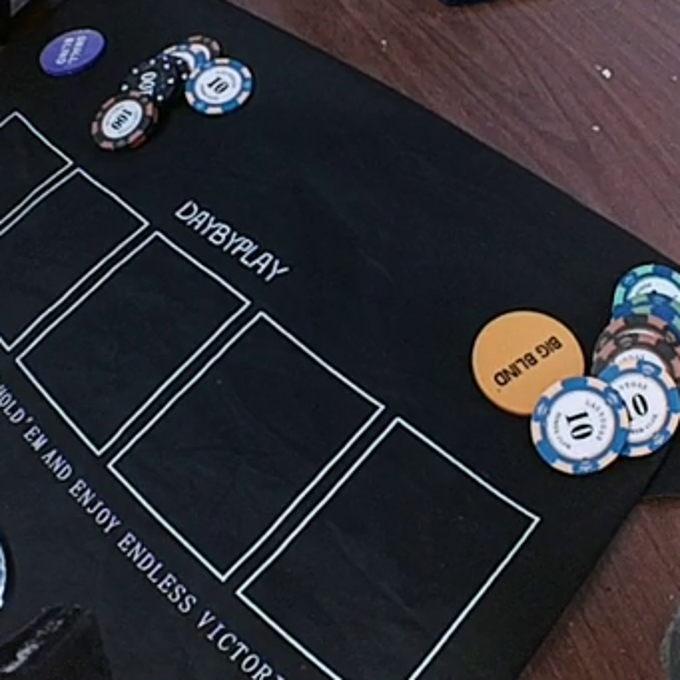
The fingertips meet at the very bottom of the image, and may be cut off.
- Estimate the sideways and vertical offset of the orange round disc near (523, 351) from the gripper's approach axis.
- 61 millimeters right and 50 millimeters down
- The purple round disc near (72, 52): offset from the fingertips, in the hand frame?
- 206 millimeters left, 72 millimeters up and 373 millimeters forward
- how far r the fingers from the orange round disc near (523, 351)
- 202 millimeters
